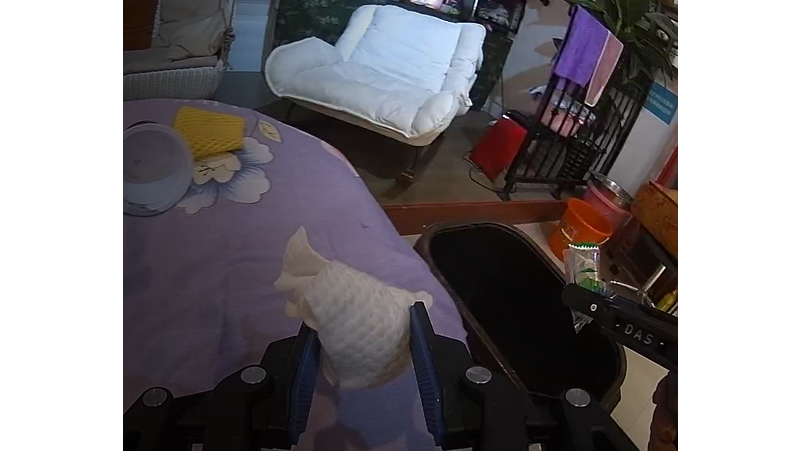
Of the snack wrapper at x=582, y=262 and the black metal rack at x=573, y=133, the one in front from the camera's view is the snack wrapper.
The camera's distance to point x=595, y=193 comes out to 65 inches.
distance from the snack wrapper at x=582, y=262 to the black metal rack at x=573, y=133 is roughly 62 inches
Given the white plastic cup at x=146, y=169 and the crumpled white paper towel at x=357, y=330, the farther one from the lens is the white plastic cup.
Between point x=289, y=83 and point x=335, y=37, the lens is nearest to point x=289, y=83.
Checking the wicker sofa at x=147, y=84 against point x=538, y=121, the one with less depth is the wicker sofa at x=147, y=84.
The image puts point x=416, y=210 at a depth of 52 inches.
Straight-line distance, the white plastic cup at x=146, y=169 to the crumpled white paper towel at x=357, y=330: 11 inches.
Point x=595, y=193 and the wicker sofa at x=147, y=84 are 87 inches apart.
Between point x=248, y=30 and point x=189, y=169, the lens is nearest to point x=189, y=169.
